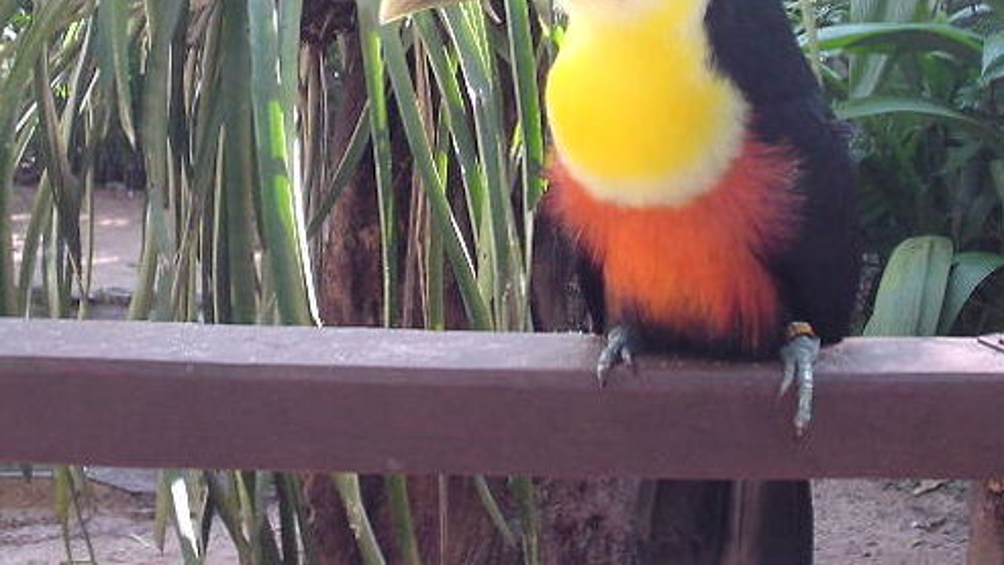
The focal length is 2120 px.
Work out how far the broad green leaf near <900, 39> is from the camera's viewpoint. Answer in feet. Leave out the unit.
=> 7.8
